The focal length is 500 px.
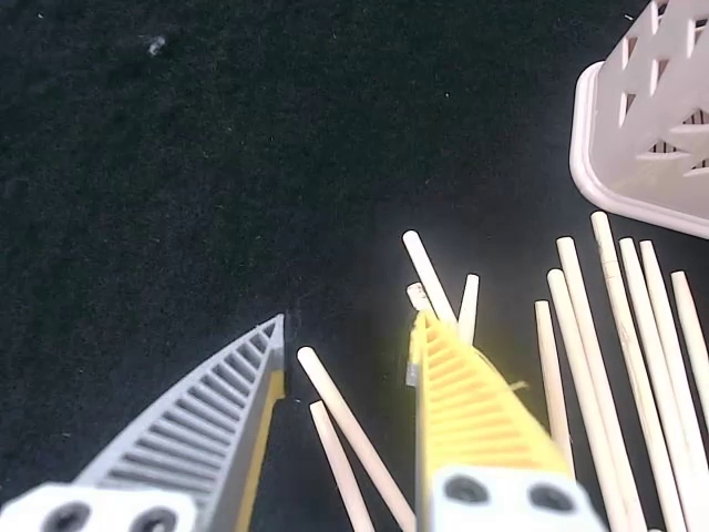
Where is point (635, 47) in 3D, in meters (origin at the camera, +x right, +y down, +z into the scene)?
(0.100, -0.072, 0.172)

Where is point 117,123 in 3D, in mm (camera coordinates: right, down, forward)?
(-80, -49, 181)

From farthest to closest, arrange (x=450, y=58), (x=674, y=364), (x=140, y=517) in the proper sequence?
(x=450, y=58), (x=674, y=364), (x=140, y=517)

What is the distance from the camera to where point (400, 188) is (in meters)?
0.185

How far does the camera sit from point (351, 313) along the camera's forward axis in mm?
169

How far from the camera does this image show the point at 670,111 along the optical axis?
149 millimetres

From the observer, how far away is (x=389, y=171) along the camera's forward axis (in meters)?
0.187

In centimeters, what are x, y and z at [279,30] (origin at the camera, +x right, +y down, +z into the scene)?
(-2.4, -9.1, 20.1)

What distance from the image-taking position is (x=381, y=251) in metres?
0.177

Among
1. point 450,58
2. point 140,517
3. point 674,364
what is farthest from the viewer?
point 450,58

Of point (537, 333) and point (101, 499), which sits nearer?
point (101, 499)

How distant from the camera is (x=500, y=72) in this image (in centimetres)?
20.6

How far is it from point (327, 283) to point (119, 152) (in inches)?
3.41

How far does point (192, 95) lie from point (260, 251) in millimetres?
66

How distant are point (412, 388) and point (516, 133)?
4.23 inches

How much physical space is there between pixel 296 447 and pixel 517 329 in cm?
8.3

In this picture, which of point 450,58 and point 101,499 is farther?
point 450,58

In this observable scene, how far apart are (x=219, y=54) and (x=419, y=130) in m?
0.082

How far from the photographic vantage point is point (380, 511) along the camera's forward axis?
0.150 metres

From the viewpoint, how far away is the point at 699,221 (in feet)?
0.604

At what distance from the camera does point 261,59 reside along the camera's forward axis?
0.642ft

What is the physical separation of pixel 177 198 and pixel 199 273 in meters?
0.028

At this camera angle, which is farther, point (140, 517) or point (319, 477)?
point (319, 477)
